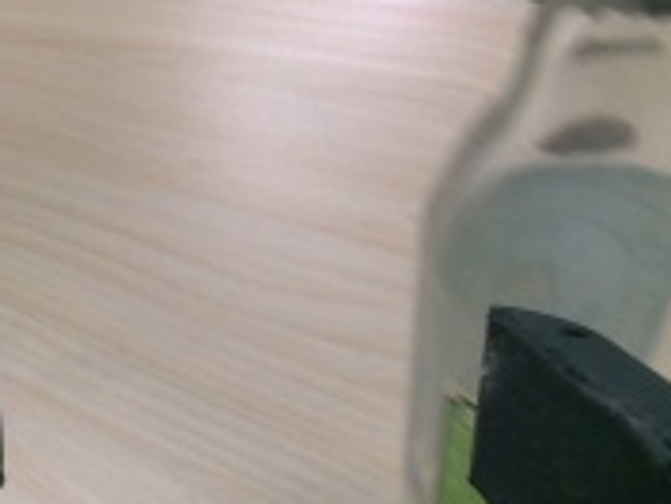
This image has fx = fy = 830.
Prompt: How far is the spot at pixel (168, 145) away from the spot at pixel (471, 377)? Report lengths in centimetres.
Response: 26.0

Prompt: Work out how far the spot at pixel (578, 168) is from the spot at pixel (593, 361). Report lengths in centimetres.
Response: 4.7

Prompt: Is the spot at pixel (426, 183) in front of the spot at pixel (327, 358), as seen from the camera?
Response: no

